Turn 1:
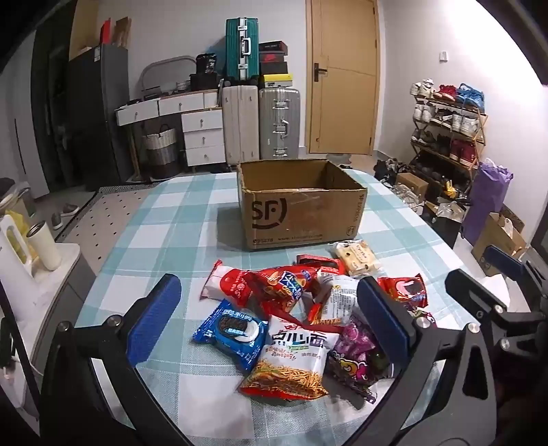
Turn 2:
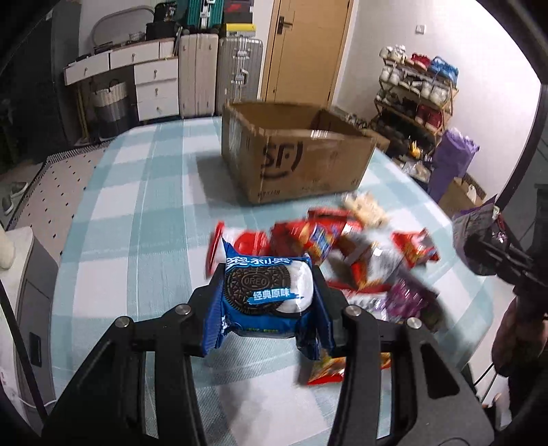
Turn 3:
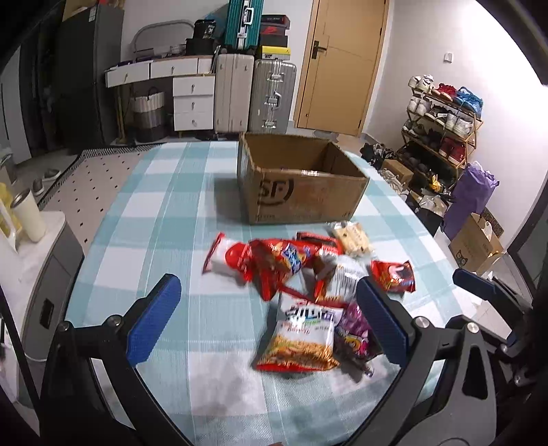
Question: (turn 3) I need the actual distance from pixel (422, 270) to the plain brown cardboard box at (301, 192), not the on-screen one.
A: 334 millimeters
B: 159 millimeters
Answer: A

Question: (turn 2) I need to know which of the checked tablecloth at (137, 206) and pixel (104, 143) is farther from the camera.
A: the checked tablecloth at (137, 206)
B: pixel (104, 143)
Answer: B

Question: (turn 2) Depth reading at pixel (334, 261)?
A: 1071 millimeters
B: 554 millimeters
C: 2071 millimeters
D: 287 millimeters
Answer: D

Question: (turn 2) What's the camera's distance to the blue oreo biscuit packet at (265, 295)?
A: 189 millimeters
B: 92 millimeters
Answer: B

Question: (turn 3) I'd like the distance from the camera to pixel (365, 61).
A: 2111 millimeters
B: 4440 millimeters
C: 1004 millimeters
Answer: A

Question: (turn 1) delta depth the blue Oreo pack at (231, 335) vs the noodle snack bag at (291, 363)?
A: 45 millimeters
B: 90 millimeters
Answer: A

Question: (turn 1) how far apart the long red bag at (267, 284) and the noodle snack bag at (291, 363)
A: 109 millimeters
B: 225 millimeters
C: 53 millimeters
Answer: A

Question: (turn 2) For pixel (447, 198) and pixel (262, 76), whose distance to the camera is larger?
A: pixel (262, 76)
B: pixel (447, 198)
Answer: A

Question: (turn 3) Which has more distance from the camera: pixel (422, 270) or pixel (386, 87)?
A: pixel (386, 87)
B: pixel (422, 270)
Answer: A

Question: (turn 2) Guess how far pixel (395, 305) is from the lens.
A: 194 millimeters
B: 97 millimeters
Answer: A

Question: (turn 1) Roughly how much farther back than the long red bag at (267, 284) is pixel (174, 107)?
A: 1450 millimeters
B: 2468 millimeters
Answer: A

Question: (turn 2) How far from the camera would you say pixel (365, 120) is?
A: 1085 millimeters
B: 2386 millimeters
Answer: B

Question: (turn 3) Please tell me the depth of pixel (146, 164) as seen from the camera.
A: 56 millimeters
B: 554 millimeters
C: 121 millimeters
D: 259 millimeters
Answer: B

